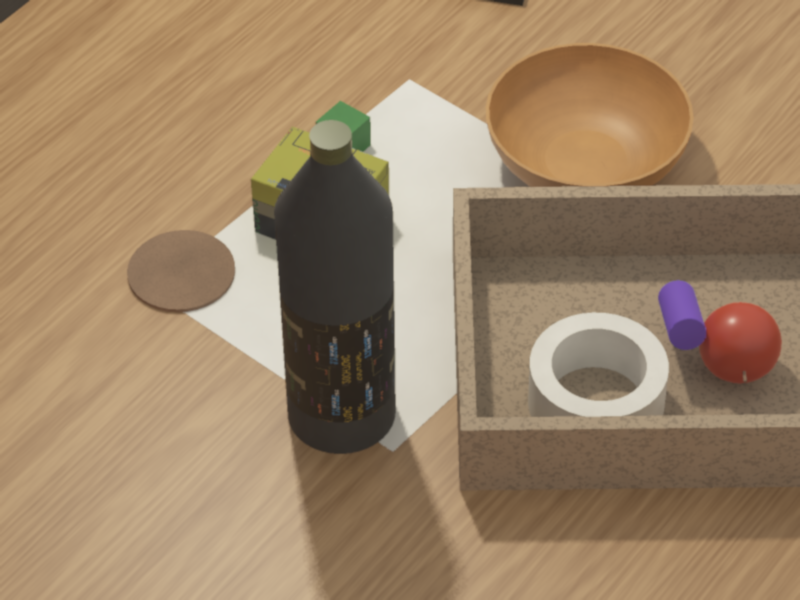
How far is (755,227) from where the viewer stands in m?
2.04

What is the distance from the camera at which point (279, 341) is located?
2007 mm

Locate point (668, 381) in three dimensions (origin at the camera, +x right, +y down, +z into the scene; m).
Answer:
(0.219, 0.066, 1.971)

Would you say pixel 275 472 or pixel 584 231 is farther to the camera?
pixel 584 231

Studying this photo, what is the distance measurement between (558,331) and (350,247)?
25.9cm

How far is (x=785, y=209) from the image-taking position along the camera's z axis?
202.4 cm

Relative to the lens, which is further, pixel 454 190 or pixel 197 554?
pixel 454 190

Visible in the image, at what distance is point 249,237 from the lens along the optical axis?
2.09 metres

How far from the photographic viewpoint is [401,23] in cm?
227.1

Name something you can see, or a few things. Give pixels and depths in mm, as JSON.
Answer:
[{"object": "bowl", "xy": [588, 117], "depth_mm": 2174}]

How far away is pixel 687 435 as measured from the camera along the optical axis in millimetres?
1853

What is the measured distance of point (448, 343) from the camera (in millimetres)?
2004

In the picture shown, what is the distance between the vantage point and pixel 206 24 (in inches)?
89.47

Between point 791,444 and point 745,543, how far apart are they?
0.08 m

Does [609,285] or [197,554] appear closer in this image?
[197,554]

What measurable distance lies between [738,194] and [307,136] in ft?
1.21

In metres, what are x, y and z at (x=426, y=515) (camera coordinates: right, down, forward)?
(0.021, 0.168, 1.886)

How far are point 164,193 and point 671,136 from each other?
1.472 feet
